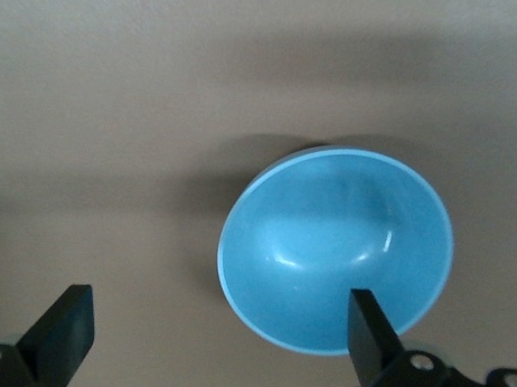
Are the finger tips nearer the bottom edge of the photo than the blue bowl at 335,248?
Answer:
Yes.
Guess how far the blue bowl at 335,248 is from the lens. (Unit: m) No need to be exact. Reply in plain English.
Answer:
From the viewpoint of this photo, the blue bowl at 335,248 is 0.30m away.
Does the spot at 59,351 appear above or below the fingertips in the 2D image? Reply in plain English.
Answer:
In the 2D image, the spot at 59,351 is below the fingertips.
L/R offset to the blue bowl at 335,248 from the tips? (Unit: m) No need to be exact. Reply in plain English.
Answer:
The arm's lateral step to align the jaws with the blue bowl at 335,248 is 0.07m to the right.
